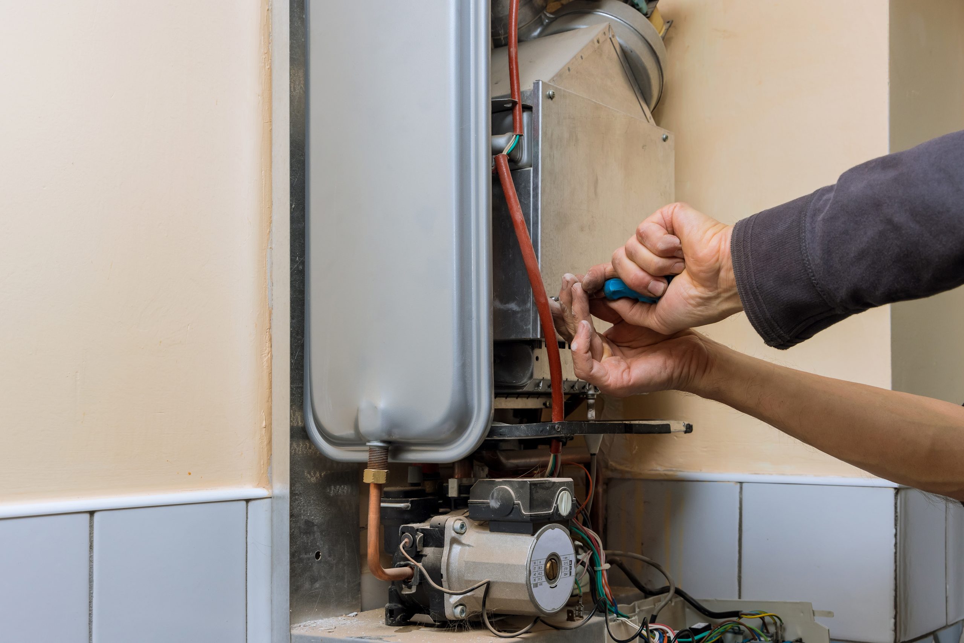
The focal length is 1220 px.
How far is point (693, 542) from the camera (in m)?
1.369
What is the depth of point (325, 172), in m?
1.163
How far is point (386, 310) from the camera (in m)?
1.111
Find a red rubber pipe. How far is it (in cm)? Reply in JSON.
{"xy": [534, 284], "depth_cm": 111.1}
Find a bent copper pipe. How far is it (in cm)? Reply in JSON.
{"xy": [375, 540], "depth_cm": 110.4}
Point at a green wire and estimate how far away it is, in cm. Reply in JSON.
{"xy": [598, 572], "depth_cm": 116.1}
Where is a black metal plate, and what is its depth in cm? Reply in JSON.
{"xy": [588, 429], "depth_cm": 112.9}
